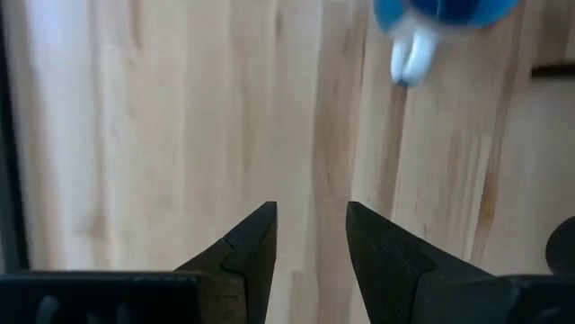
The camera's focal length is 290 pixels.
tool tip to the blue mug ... 146 millimeters
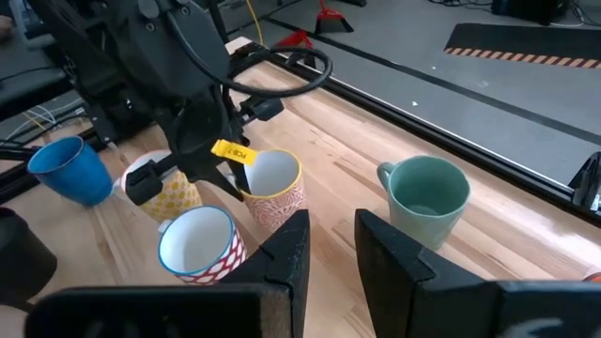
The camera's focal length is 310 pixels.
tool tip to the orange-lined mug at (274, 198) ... 250 millimeters
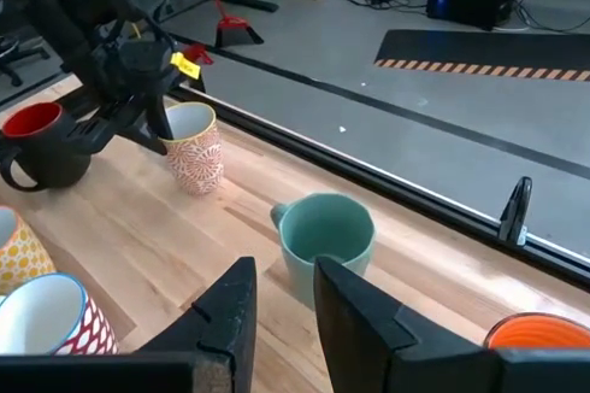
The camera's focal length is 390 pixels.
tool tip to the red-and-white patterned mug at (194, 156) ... 398 millimeters
